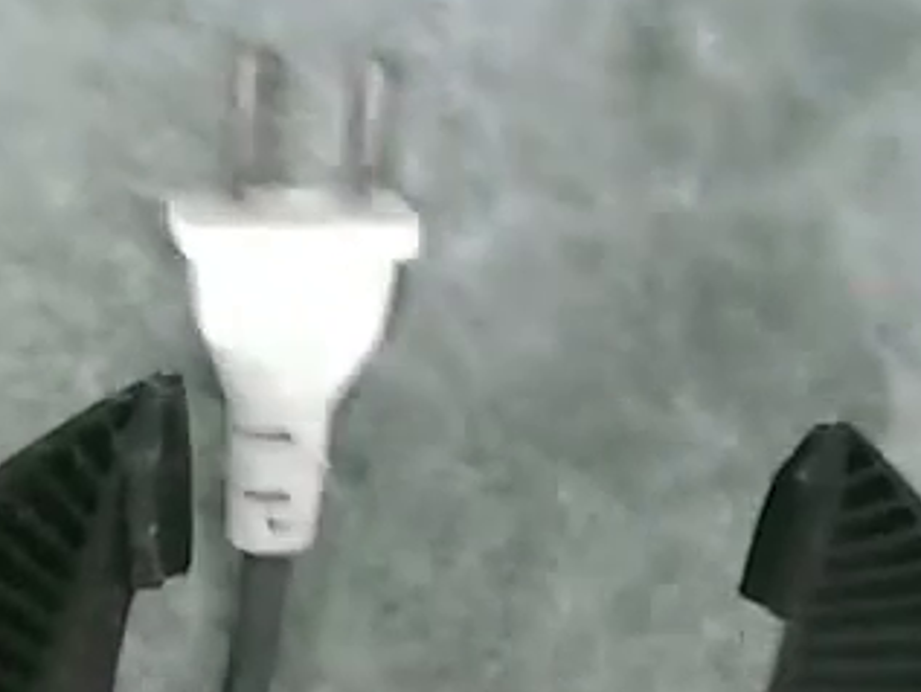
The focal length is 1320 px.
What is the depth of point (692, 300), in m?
0.154
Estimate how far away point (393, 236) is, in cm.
13.6
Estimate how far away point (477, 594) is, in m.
0.161
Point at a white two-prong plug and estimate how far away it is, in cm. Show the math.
Location: (294, 263)
Edges: (196, 317), (393, 280)
Apparent size = √((393 − 196)² + (317 − 280)²) = 200 px
Actual size ≈ 2.1 cm
Distance from the camera = focal length × actual size ÷ apparent size = 1320 × 2.1 ÷ 200 = 13.9 cm
